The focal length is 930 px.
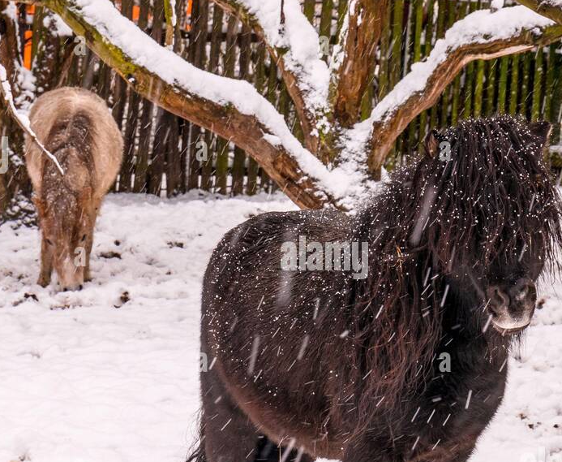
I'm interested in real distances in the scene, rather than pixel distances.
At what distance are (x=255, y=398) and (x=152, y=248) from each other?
20.9 feet

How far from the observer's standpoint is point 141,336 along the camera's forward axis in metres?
7.62

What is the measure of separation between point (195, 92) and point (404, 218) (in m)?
4.38

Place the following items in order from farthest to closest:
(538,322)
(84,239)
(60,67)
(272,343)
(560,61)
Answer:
(560,61)
(60,67)
(84,239)
(538,322)
(272,343)

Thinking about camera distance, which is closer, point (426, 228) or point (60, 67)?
point (426, 228)

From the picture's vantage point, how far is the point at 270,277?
3.90m

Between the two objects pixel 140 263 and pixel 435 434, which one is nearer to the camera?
pixel 435 434

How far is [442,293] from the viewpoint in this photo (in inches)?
132

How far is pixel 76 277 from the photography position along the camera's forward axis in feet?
28.7

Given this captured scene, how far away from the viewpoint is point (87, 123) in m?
9.17

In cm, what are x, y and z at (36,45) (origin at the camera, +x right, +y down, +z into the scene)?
(-276, -208, 1086)

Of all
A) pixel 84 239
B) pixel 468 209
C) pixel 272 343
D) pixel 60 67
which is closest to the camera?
pixel 468 209

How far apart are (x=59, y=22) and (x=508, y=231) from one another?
8.45 metres

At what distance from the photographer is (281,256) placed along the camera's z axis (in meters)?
3.92

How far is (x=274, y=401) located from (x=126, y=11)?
943cm

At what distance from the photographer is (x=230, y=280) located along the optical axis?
4.13m

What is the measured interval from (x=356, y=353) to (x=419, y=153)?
2.52ft

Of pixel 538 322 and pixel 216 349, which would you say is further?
pixel 538 322

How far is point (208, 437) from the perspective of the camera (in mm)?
4111

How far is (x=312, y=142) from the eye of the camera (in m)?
7.51

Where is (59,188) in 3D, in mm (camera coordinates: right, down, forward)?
(-2013, -377, 8665)

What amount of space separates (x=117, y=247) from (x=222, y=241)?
600cm

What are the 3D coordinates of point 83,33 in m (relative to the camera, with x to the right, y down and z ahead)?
(-1.61, -1.60, 7.83)
